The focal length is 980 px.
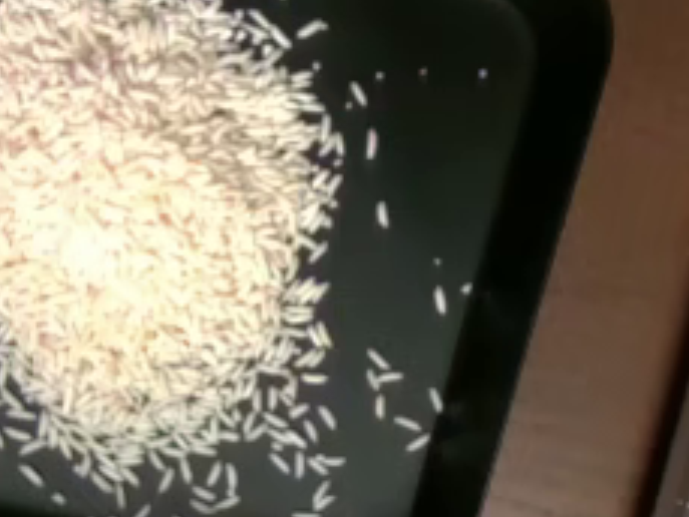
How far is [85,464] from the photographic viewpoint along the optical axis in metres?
0.261

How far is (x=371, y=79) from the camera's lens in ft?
0.832

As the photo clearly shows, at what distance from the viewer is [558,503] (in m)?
0.264

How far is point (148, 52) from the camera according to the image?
0.253 metres

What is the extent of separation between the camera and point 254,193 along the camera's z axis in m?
0.256

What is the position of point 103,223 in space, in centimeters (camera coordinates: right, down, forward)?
(-5.5, -0.8, 25.6)

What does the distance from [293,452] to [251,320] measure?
0.036 m

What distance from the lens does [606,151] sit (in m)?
0.257

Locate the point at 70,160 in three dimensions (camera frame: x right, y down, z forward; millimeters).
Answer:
(-62, -22, 255)

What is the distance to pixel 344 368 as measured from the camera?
10.20 inches

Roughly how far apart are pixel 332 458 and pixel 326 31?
4.26 inches

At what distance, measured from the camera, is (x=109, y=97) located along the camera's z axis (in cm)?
25.4

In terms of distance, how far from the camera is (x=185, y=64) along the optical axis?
0.254 meters

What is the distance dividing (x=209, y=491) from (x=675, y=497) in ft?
0.411

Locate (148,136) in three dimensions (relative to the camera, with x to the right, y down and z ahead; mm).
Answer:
(-44, -29, 255)

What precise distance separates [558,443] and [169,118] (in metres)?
0.129

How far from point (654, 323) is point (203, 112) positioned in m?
0.128

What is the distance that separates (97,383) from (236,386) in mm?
32
